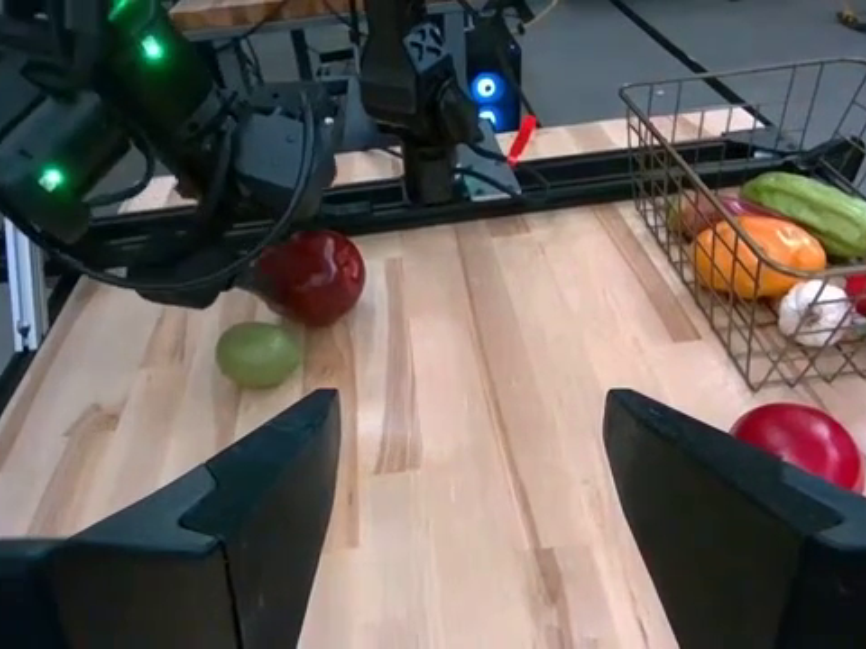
What is the lateral distance, with direction, from the gripper tips to the red apple at (789,429), in centimeters? Answer: Right: 17.8 centimeters.
Do you know how far the fingertips are from the green lime at (257,352), in centimeters? Answer: About 33.7 centimeters.
I need the approach-axis distance from the fingertips to the red apple at (789,429). I need it in centimeters. Answer: About 17.3 centimeters.
